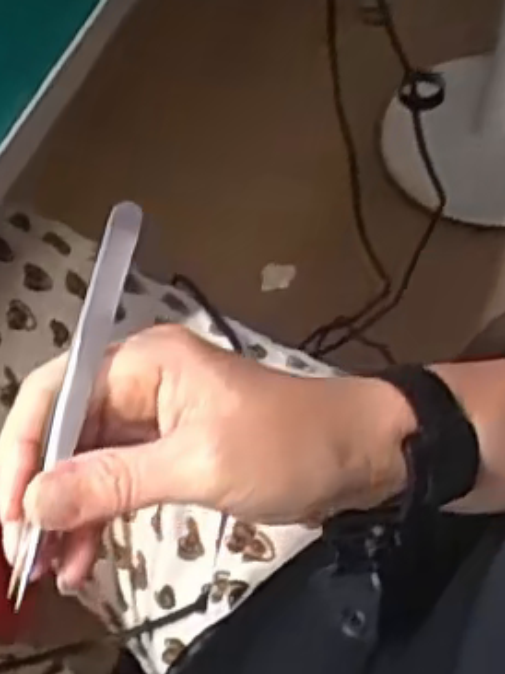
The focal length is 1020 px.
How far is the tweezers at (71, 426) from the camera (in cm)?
33.4
